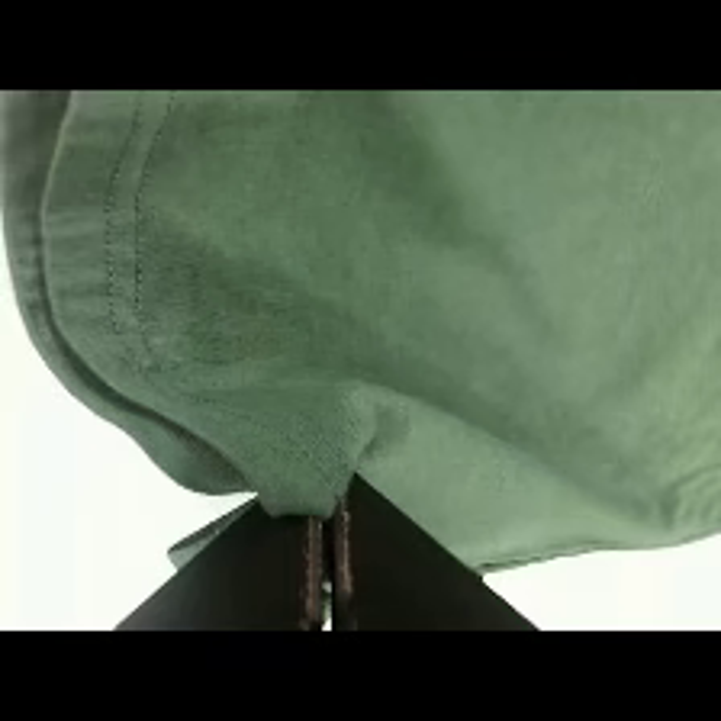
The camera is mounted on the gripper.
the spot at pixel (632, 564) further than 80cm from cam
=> no
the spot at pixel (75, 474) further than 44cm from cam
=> no
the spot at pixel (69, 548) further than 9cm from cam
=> yes
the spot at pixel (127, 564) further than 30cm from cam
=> no
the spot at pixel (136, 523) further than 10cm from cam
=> yes
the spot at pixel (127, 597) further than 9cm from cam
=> yes
